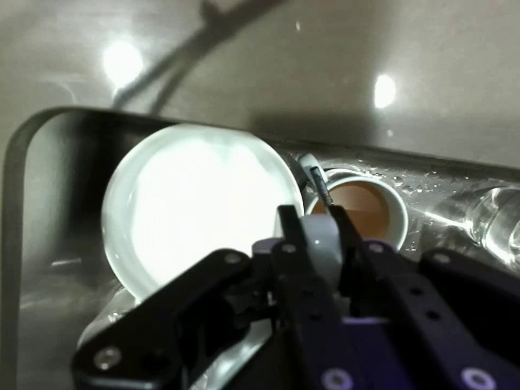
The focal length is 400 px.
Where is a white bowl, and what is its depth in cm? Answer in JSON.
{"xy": [206, 211], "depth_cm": 35.0}
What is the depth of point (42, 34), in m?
0.18
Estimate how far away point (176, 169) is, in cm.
33.3
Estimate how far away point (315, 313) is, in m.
0.09
